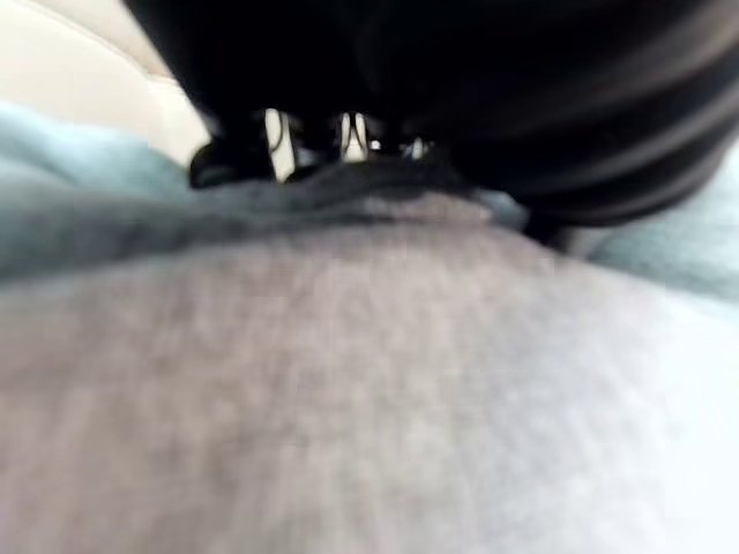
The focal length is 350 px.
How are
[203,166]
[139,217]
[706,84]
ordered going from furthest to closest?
[203,166], [139,217], [706,84]

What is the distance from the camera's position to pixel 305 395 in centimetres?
4.9

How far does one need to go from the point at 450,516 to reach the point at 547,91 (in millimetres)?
54

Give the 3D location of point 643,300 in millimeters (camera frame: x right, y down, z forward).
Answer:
(48, 2, 63)

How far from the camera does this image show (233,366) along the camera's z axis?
0.166 feet

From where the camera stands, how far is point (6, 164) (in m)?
0.062

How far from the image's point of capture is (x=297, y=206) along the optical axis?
0.077 m

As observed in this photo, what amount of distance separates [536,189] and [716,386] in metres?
0.042

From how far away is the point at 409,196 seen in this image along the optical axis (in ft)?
0.263

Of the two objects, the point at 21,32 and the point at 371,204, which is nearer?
the point at 371,204

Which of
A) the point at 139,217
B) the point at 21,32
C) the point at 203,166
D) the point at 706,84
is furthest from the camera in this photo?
the point at 21,32

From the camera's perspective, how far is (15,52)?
277 millimetres

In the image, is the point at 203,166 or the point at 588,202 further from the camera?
the point at 203,166

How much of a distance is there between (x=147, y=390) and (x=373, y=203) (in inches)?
2.11

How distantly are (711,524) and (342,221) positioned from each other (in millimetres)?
73

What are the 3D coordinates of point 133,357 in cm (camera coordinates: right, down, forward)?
(-3.5, 1.0, 5.0)

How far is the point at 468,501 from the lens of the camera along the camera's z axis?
0.044 meters

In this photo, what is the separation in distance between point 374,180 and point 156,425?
0.207 ft

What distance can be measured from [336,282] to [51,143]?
3.05 inches

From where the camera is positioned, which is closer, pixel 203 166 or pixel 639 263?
pixel 639 263

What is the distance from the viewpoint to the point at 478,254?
0.069 metres

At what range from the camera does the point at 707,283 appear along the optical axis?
0.064 metres

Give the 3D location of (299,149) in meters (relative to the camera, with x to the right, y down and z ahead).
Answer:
(-0.024, -0.043, 0.107)
